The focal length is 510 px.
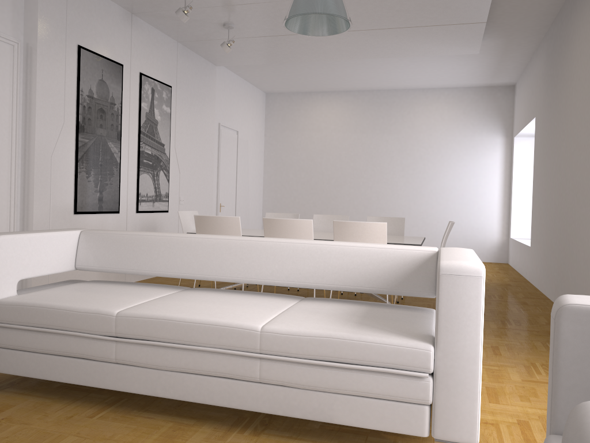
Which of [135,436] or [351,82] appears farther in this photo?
[351,82]

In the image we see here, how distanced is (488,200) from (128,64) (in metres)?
7.28

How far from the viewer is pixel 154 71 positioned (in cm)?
679

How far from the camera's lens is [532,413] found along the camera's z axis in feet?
8.83

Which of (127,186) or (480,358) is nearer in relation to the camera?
(480,358)

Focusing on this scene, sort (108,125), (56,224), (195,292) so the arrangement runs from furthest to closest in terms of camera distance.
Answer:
(108,125)
(56,224)
(195,292)

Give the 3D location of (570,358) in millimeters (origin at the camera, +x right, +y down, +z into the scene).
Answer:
(710, 381, 1318)

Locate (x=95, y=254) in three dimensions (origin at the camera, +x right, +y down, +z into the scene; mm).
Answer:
(-1267, 279, 3251)

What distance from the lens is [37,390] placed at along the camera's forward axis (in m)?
2.80

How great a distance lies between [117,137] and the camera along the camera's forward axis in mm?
6045

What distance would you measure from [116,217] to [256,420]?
419cm

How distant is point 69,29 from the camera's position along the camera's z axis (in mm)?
5236

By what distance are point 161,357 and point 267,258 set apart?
822mm

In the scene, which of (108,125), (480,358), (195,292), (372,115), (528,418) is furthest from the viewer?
(372,115)

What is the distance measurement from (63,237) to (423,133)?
8.59 metres

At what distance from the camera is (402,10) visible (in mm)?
5897

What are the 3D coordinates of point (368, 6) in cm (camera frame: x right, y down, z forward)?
(83, -232, 579)

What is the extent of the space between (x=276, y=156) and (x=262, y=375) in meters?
9.35

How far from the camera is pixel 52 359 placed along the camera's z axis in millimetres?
2608

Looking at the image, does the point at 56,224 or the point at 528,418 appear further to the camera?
the point at 56,224

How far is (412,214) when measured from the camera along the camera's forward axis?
10.6 m

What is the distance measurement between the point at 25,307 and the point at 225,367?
113 cm

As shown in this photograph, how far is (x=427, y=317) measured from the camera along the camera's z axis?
8.43 ft
